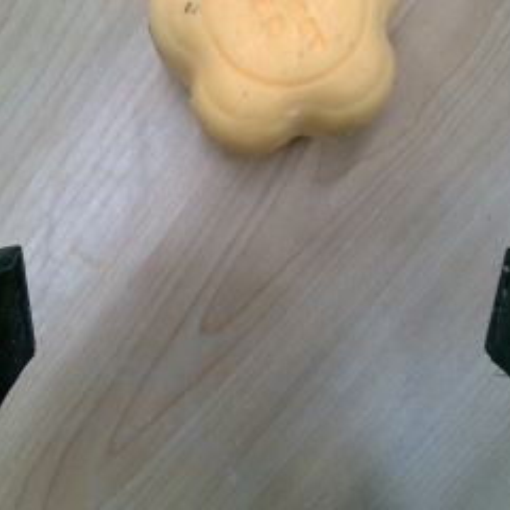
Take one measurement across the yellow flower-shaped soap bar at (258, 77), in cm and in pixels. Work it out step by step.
Real size ~ 5.3 cm
Endpoints: (177, 77), (394, 77)
Size in the image = 394 - 177 = 217 px
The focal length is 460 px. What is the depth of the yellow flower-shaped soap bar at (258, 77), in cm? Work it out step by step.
Depth = focal length * real size / size in the image = 460 * 5.3 / 217 = 11.2 cm
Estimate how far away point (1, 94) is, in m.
0.144
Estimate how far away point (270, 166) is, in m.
0.141
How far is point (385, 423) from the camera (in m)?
0.144
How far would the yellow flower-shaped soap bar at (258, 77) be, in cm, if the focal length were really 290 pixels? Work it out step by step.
Depth = focal length * real size / size in the image = 290 * 5.3 / 217 = 7.1 cm
